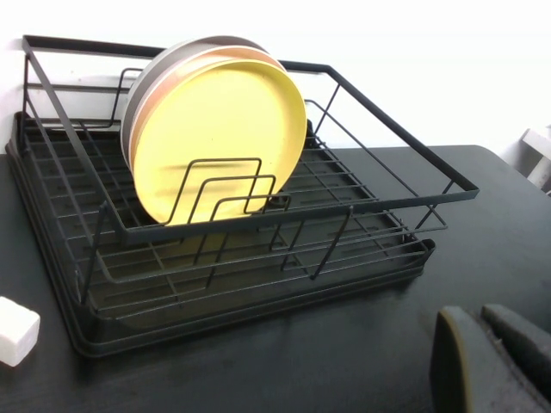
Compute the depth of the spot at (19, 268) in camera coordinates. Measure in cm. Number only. 46.0
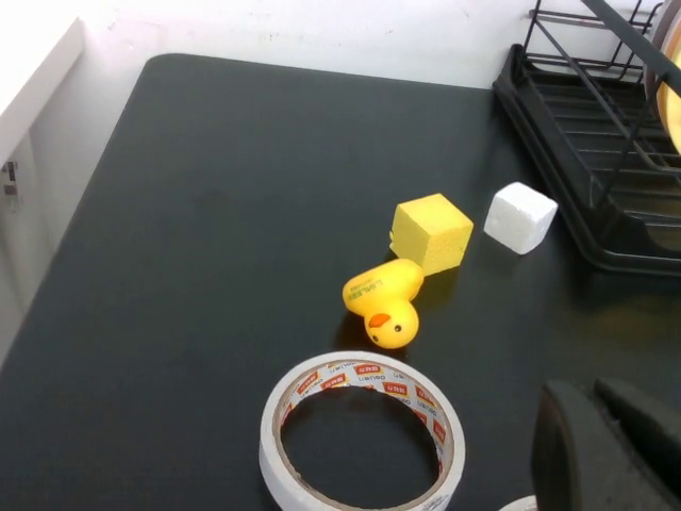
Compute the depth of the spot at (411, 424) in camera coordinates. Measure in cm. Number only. 31.5
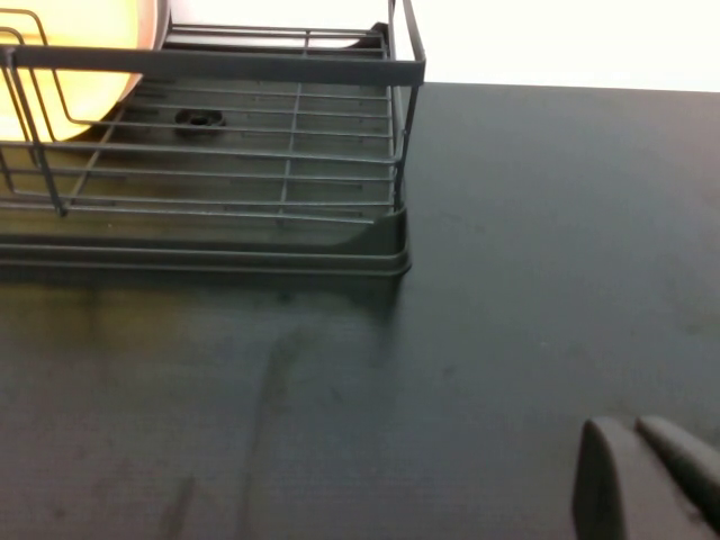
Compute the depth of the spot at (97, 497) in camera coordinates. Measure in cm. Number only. 30.5
